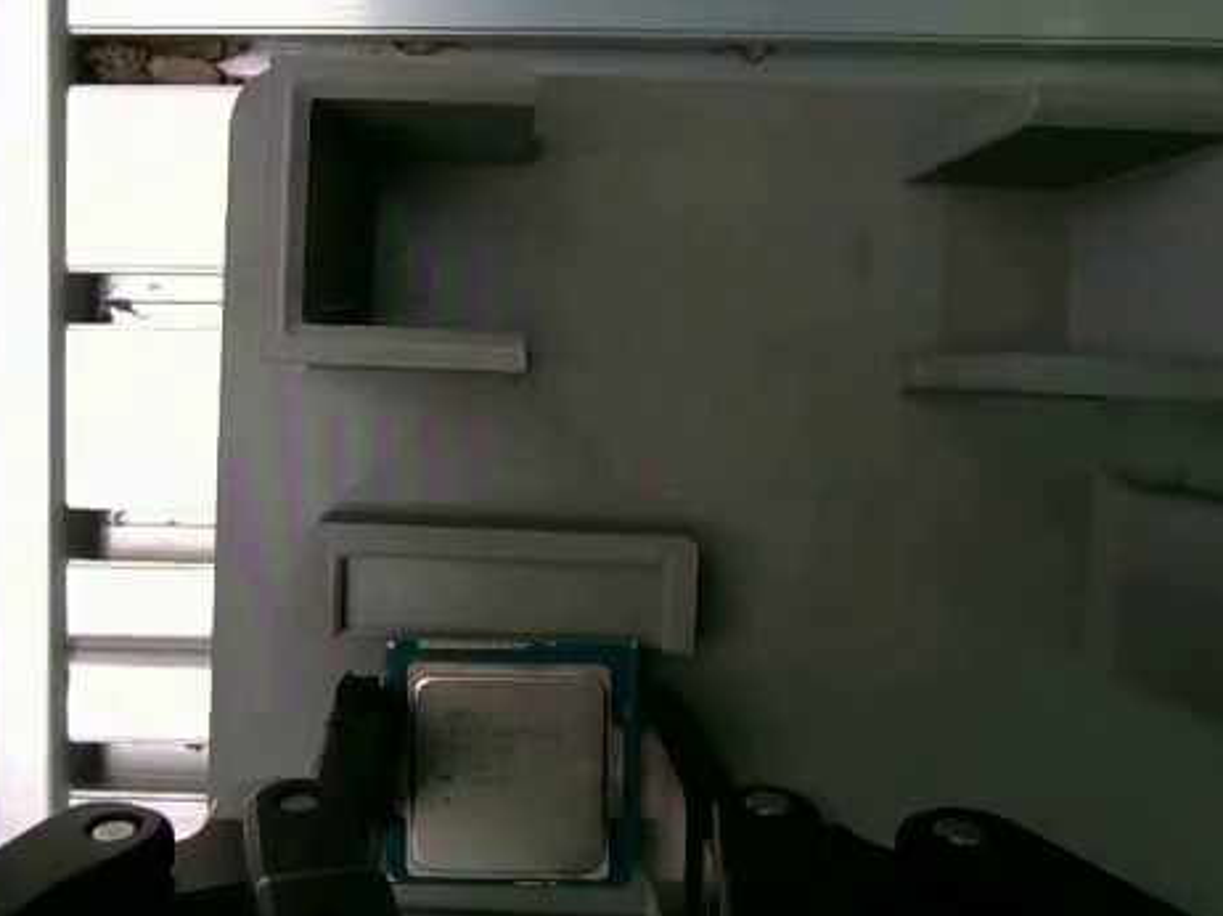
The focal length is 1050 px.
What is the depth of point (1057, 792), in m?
0.169
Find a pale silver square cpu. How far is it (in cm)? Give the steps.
Pixel: (509, 737)
Edges: (506, 878), (509, 666)
Span in the image = √((509 − 506)² + (878 − 666)²) = 212 px
Physical span ≈ 3.1 cm
Depth = focal length × physical span / span in the image = 1050 × 3.1 / 212 = 15.4 cm
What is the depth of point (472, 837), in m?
0.153
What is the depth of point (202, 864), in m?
0.107
